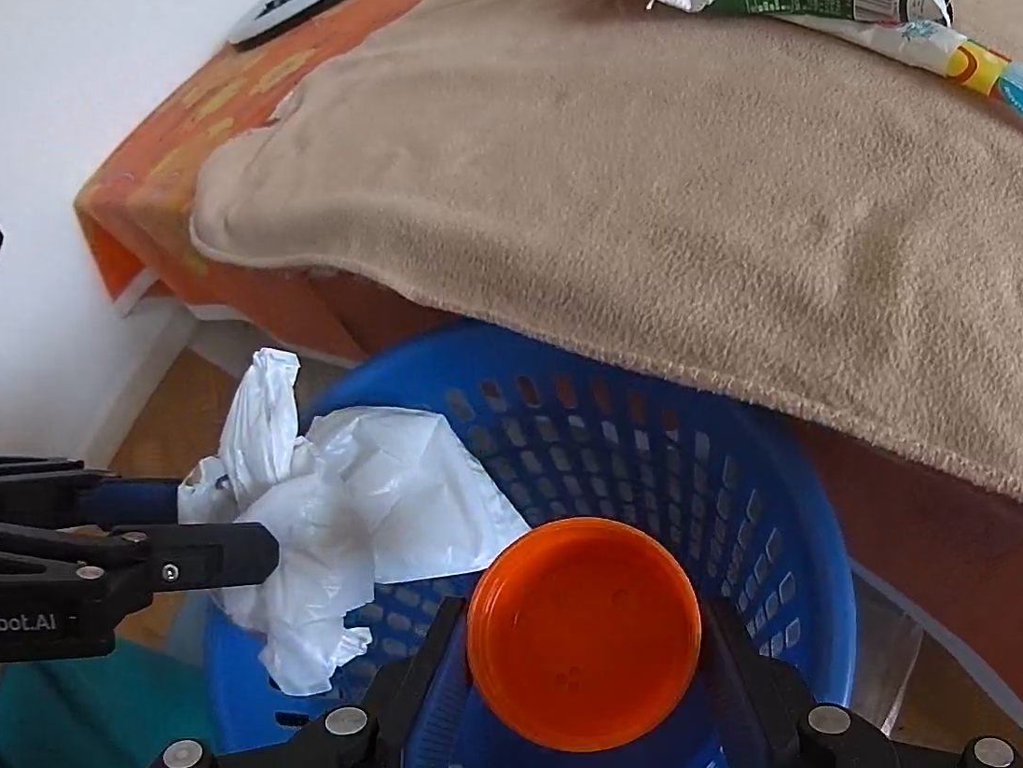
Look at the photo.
> How far does the camera sit from the orange plastic cup at pixel (x=587, y=627)? Roughly is fine. Answer in a sentence.
The distance from the camera to the orange plastic cup at pixel (x=587, y=627) is 0.11 m.
> How far does the camera sit from the beige blanket at pixel (x=788, y=218)? Roughly is fine. Answer in a sentence.
The distance from the camera to the beige blanket at pixel (x=788, y=218) is 0.15 m.
> how wide the orange plastic cup at pixel (x=587, y=627) is? Roughly is fine. Answer in a sentence.
The width across the orange plastic cup at pixel (x=587, y=627) works out to 0.04 m.
> Estimate how far the beige blanket at pixel (x=788, y=218) lies from the orange plastic cup at pixel (x=587, y=627) in the physical scene. Roughly is fine. Answer in a sentence.
distance from the orange plastic cup at pixel (x=587, y=627) to the beige blanket at pixel (x=788, y=218) is roughly 0.13 m
